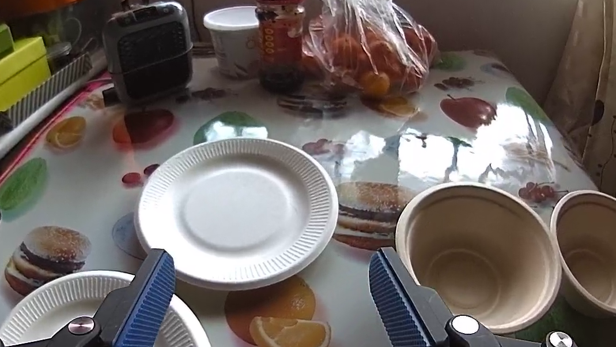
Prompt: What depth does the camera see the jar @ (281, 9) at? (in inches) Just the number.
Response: 16.3

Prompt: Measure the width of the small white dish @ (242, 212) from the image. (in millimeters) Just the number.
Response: 171

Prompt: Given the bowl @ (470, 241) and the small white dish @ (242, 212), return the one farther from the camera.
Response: small white dish

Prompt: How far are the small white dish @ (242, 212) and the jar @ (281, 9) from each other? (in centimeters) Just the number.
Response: 25.9

